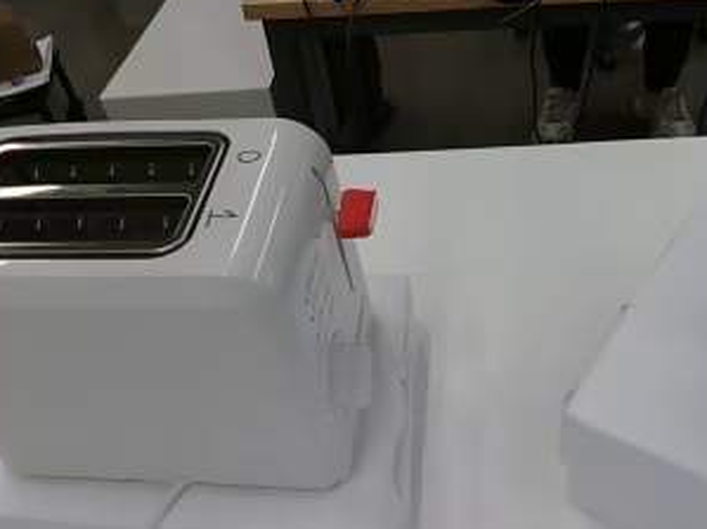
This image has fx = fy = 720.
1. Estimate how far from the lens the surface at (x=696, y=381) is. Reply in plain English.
It's roughly 39.6cm from the lens.
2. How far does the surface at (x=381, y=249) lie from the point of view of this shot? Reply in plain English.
The surface at (x=381, y=249) sits about 66.1cm away.
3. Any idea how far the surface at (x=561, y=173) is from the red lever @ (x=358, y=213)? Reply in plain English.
~35.0cm
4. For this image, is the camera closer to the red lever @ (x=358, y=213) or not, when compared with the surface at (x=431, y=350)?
Yep
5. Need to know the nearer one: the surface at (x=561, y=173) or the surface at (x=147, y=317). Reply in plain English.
The surface at (x=147, y=317) is nearer.
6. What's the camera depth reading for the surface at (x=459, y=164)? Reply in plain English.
The camera is 73.4cm from the surface at (x=459, y=164).
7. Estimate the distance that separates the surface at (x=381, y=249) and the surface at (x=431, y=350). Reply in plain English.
Approximately 12.8cm.
